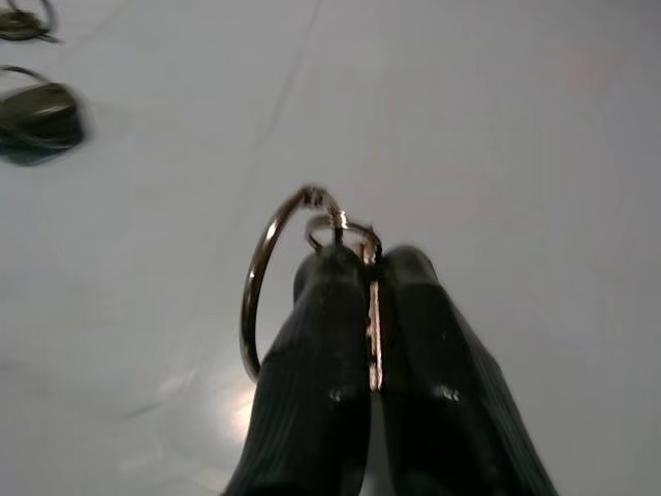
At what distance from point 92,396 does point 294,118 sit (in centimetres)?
14.6

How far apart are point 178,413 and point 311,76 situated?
7.33 inches

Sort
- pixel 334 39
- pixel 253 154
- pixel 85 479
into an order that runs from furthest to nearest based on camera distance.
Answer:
pixel 334 39 → pixel 253 154 → pixel 85 479

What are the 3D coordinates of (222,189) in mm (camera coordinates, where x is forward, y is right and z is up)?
(165, -42, 21)

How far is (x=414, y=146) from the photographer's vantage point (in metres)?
0.203

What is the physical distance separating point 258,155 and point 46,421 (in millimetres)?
120

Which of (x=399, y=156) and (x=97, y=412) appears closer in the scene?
(x=97, y=412)

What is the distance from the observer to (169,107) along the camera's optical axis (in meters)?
0.195

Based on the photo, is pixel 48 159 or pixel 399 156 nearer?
pixel 48 159

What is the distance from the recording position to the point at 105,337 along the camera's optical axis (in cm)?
12.0

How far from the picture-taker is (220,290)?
0.135 metres

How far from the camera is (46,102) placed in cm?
16.3

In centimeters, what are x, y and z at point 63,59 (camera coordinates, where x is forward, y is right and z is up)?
(20.8, -13.2, 9.1)

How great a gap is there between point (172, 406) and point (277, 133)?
5.00 inches

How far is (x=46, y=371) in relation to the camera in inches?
4.39

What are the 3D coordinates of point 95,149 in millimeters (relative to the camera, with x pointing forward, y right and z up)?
(170, -95, 38)

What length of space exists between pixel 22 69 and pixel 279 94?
120mm

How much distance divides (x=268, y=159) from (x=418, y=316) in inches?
5.03

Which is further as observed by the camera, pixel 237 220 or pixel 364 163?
pixel 364 163

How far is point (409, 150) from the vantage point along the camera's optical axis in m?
0.201

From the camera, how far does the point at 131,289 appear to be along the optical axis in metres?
0.131

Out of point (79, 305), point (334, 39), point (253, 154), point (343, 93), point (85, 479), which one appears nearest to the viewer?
point (85, 479)

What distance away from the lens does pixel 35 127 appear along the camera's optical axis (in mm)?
157
